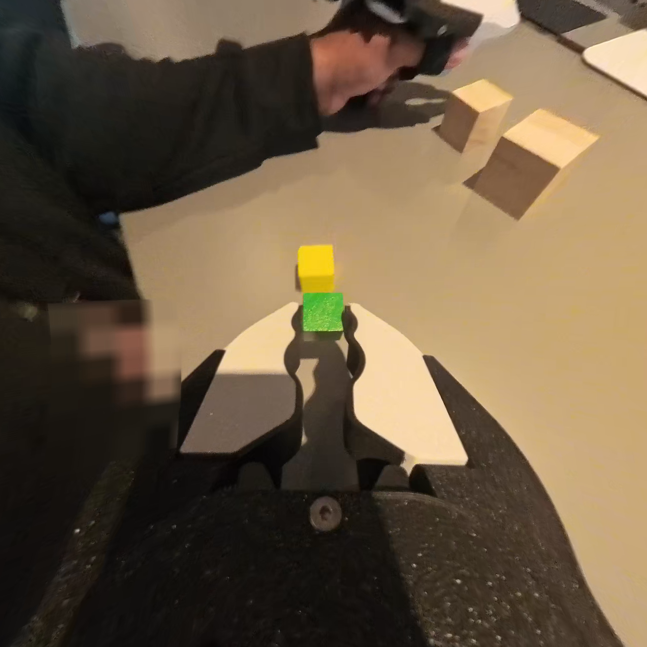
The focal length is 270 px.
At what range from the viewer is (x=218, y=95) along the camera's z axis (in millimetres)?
229

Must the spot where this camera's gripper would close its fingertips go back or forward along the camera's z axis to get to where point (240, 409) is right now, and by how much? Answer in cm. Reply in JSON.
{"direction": "back", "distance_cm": 7.1}

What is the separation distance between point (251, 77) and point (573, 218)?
30.5 centimetres

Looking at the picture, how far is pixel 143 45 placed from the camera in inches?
15.29

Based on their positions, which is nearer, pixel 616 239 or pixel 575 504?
pixel 575 504

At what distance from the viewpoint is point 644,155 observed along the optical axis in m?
0.27

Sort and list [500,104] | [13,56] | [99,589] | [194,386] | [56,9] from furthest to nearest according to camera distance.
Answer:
[56,9]
[500,104]
[13,56]
[194,386]
[99,589]

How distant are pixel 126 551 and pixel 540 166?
297 millimetres

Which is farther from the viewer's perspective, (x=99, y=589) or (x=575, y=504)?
(x=575, y=504)

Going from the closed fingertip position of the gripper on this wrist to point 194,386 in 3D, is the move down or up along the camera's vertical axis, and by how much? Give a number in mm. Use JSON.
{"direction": "down", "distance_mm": 29}

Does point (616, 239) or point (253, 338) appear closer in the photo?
point (253, 338)

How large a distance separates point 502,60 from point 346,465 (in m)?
0.51

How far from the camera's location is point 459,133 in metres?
0.27

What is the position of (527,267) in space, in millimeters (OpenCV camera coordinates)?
(166, -45, 220)

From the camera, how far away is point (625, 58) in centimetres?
33.3

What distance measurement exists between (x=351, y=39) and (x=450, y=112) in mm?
113

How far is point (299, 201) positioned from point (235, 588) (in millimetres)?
267

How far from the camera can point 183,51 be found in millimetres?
379

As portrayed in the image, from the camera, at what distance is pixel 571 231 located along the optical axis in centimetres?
23.4

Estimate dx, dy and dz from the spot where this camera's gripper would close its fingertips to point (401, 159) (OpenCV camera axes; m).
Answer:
(0.080, -0.156, 0.134)

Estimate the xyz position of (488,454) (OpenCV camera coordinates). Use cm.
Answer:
(3.8, 3.0, 6.2)

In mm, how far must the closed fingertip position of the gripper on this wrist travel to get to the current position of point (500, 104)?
272

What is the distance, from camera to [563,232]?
0.765ft

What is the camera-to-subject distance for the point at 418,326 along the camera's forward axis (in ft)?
0.66

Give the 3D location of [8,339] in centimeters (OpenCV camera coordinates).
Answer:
(-14.9, 0.7, 12.9)

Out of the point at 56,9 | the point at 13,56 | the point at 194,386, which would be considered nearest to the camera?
the point at 194,386

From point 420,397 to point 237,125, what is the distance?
28.1cm
